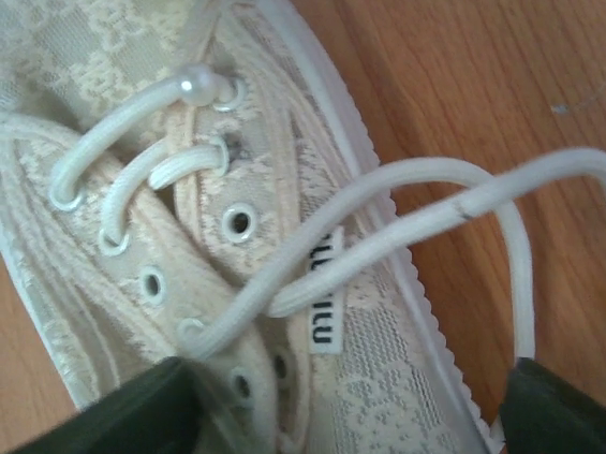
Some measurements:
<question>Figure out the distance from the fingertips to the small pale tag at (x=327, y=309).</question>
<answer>approximately 2.1 centimetres</answer>
